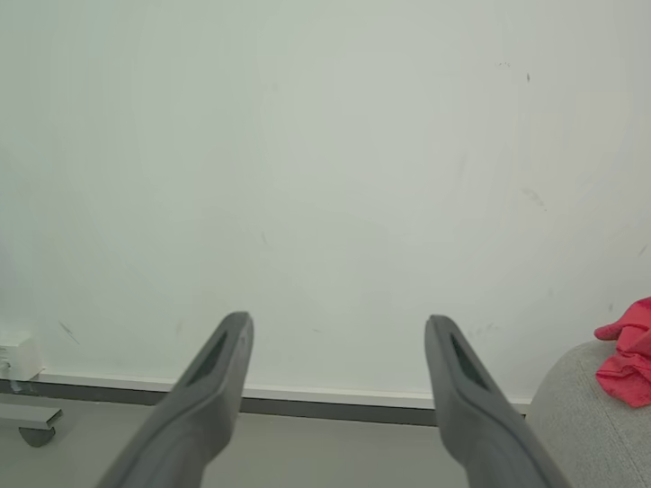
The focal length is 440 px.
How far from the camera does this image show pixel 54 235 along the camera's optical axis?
0.859 meters

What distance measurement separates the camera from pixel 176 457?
70 mm

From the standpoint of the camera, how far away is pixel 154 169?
2.513ft

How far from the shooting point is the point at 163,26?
2.267 feet

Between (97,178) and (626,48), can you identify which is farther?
(97,178)

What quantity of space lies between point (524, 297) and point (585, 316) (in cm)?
10.2

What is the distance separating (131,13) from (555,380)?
0.758m

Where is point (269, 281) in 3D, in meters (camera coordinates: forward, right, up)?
(0.783, -0.100, -0.066)

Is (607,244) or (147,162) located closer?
(607,244)

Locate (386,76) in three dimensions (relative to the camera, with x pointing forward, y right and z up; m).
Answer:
(0.640, 0.084, 0.231)

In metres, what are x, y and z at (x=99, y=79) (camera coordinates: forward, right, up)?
(0.739, -0.357, 0.258)

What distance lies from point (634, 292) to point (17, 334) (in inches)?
46.89

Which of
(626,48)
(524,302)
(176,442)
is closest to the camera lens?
(176,442)

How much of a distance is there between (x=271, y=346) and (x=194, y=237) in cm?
24.2

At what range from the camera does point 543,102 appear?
0.601m

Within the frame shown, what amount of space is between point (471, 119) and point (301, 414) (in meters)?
0.612

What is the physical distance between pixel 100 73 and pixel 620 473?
0.843 metres

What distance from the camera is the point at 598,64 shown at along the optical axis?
0.573m

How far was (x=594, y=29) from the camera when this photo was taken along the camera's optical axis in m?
0.563

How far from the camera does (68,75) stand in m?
0.749

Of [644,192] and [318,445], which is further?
[318,445]

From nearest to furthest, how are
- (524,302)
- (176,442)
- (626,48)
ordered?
(176,442)
(626,48)
(524,302)

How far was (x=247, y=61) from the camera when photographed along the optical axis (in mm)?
678
